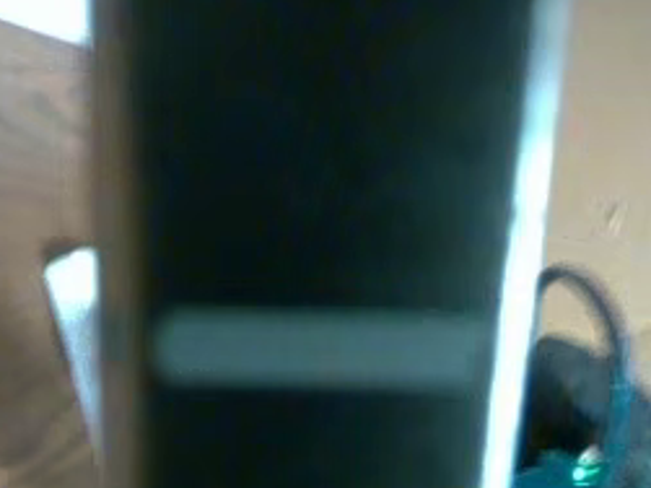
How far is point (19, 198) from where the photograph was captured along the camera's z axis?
0.610m

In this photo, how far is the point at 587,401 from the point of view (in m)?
0.265

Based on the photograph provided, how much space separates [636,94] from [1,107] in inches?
24.21

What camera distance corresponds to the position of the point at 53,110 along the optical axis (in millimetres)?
691

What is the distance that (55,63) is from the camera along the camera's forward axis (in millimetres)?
716

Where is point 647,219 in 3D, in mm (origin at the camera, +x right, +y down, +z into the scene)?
(322, -25, 877)

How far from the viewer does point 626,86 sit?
87.8 cm

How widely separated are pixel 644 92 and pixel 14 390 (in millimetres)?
668

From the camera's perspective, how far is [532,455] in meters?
0.264

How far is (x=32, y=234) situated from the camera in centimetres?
61.2

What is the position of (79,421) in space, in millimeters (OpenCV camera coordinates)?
(-176, 126, 588)

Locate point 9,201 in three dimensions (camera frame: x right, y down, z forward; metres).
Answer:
(-0.232, -0.031, 0.599)

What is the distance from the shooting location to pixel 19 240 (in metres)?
0.594

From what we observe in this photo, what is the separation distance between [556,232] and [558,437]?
0.676 metres

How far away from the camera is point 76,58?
749mm
